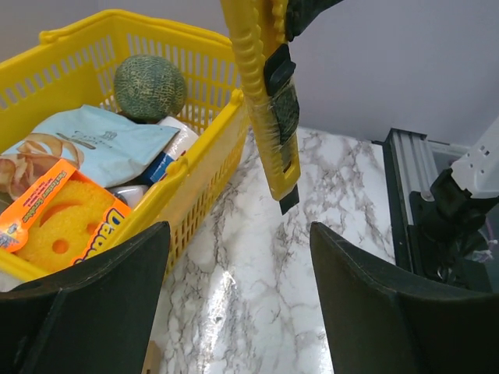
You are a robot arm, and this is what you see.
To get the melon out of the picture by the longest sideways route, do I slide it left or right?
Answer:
right
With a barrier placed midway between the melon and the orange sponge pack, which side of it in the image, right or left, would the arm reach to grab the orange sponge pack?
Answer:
left
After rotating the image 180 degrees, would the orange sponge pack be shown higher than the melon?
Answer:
yes
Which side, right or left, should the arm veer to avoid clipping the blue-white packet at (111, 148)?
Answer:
right
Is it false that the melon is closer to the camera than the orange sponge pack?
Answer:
yes
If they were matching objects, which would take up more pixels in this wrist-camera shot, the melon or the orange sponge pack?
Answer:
the orange sponge pack
